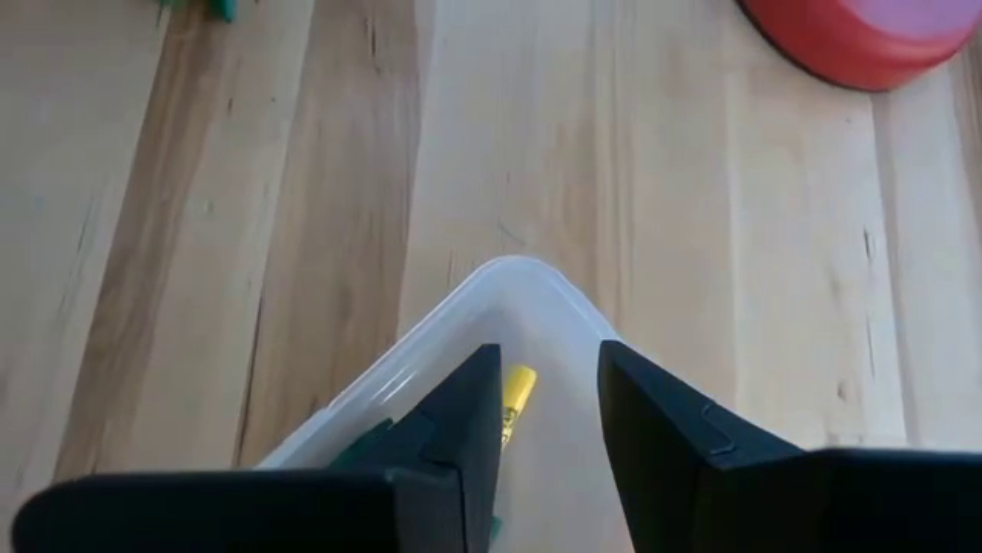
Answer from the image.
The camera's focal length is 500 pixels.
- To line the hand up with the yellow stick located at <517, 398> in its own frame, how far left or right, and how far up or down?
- left by 0.2 inches / down by 1.6 inches
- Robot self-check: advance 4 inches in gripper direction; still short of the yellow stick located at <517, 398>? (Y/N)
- N
